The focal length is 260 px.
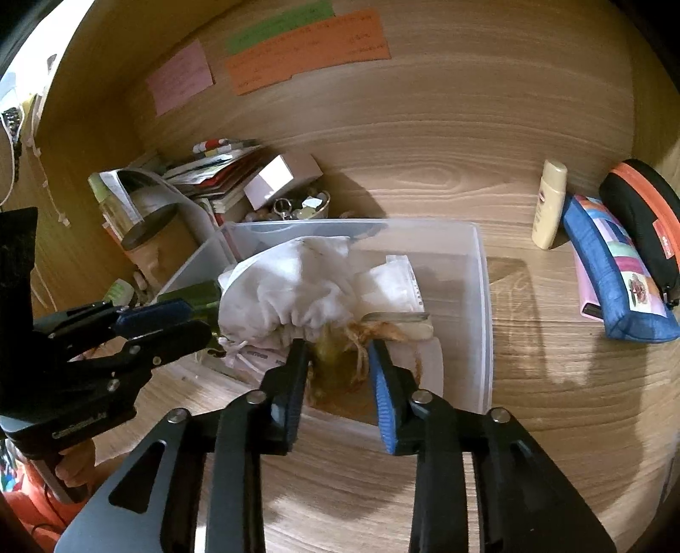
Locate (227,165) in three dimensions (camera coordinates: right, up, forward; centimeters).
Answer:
(-12.1, 13.2, 25.5)

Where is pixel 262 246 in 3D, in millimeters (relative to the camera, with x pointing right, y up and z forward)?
(-77, 39, 270)

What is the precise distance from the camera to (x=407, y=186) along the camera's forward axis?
0.975 ft

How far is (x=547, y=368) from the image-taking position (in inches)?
5.75

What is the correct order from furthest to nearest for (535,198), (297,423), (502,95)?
(535,198) > (502,95) > (297,423)

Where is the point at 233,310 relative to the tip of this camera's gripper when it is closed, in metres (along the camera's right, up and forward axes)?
(-0.056, 0.022, 0.004)

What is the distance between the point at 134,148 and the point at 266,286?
0.47 m

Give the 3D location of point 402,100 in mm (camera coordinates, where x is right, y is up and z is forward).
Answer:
(72, 196, 226)

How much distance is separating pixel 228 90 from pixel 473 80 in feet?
0.99

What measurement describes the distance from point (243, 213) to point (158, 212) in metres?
0.12

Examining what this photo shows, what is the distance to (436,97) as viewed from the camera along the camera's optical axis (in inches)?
8.27

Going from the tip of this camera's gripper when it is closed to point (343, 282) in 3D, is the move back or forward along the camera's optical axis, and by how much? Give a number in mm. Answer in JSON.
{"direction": "forward", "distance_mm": 23}

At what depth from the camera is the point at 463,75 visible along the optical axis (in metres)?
0.18

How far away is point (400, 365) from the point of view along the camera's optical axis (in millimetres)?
119

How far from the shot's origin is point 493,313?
19.8 cm

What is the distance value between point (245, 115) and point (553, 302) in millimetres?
420

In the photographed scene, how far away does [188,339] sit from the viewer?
0.13m

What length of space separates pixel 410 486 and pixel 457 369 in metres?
0.09

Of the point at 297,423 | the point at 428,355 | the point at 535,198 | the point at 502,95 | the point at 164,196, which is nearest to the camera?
the point at 297,423

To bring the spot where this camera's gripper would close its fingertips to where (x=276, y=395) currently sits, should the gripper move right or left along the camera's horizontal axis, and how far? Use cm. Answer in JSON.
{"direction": "left", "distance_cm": 2.1}

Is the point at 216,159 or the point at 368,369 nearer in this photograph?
the point at 368,369

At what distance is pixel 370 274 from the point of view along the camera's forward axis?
0.17m

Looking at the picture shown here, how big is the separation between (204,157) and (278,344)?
29.1cm

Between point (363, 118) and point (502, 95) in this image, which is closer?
point (502, 95)

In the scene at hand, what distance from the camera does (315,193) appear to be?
302mm

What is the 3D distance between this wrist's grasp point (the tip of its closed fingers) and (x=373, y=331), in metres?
0.02

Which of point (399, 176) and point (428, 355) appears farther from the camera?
point (399, 176)
